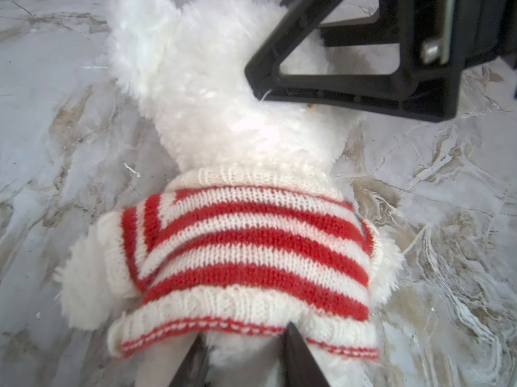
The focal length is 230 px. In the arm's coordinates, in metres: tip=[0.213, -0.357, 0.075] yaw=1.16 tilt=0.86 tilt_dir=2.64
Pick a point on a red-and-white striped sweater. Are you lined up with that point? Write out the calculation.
Red-and-white striped sweater: pixel (241, 260)
Spot straight below the gripper: (245, 342)
Offset right in the picture ≈ -0.003 m
Offset up in the picture ≈ 0.028 m
Picture right, in the arm's axes = (cos(yaw), sin(yaw)) = (cos(1.16), sin(1.16)) = (0.399, 0.917)
Picture up, in the arm's axes = (-sin(yaw), cos(yaw)) = (-0.917, 0.399)
Move = offset right × picture right + offset up × picture up = -0.003 × (0.399, 0.917) + 0.028 × (-0.917, 0.399) = (-0.027, 0.008) m
Target = tip + move = (0.213, -0.357) + (-0.027, 0.008) = (0.186, -0.349) m
Distance to move = √((-0.027)² + 0.008²) = 0.028 m
Lined up (within 0.02 m)? 0.028 ≥ 0.02, so no
